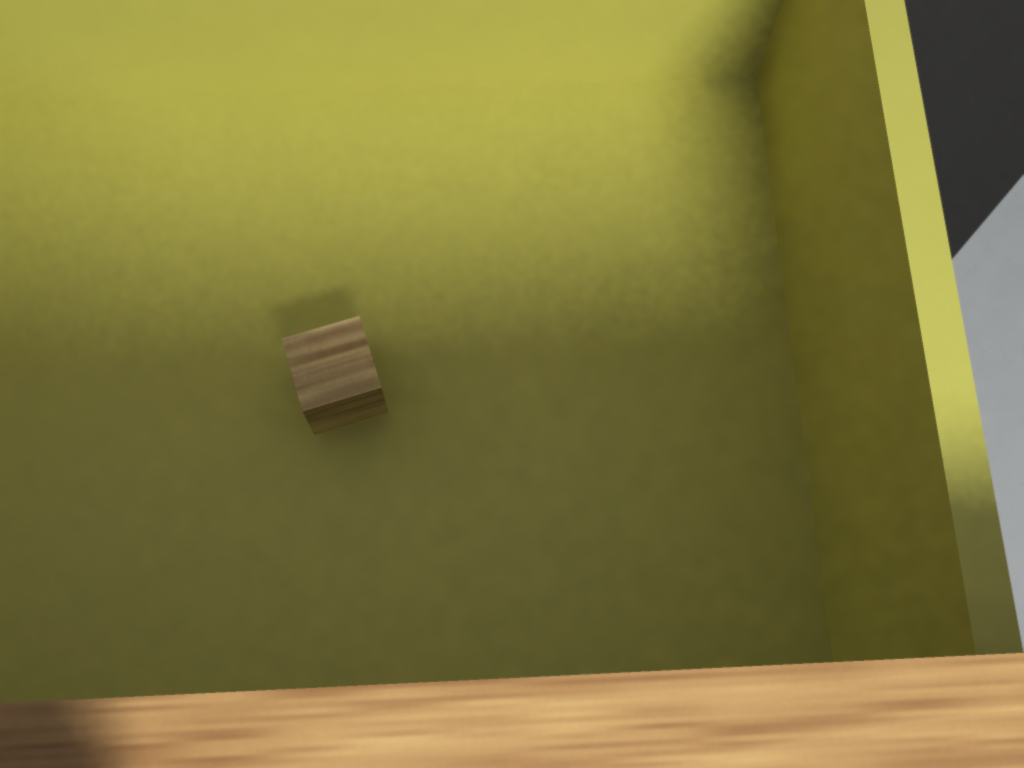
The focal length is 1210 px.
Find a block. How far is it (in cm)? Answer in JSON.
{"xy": [335, 375], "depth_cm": 28.6}
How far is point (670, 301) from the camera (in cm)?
31.4
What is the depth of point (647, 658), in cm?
28.5
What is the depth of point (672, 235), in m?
0.320
